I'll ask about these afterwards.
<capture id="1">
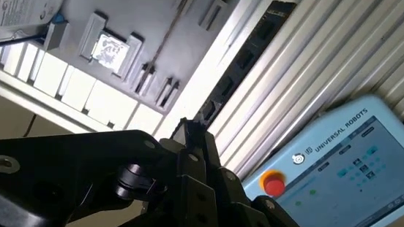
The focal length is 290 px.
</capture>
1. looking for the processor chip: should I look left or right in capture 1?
Left
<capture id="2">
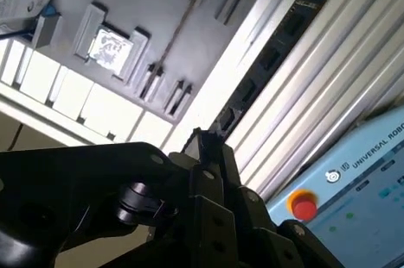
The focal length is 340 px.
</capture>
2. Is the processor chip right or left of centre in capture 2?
Left
